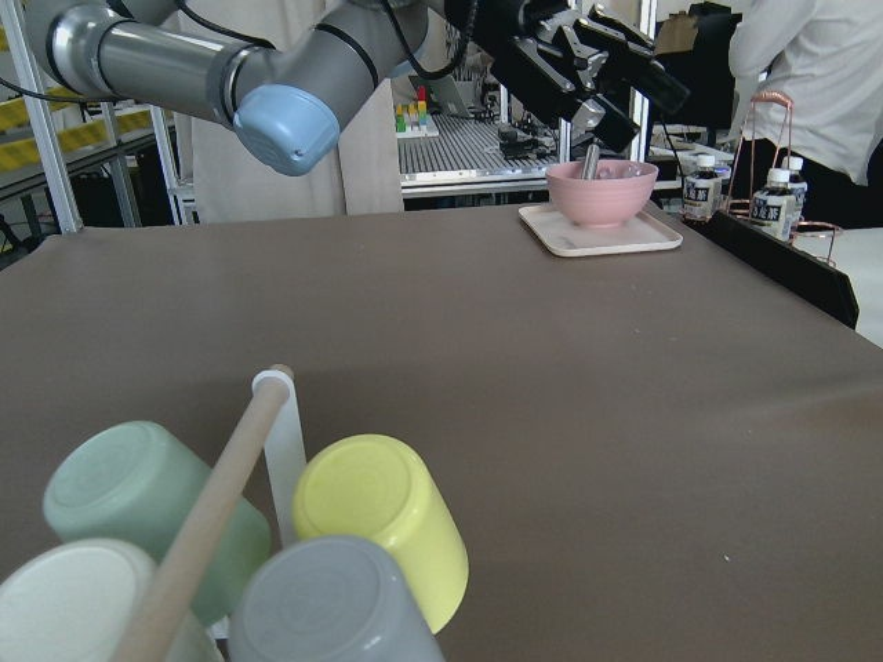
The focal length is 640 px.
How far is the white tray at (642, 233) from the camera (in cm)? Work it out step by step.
True span ≈ 25.4 cm
Opposite edges: (530, 228), (681, 239)
Span in the image = √((681 - 530)² + (239 - 228)²) = 151 px
Depth = focal length · true span / span in the image = 640 · 25.4 / 151 = 107.7 cm
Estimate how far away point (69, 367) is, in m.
0.736
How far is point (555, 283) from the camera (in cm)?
90.6
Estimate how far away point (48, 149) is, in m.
1.234
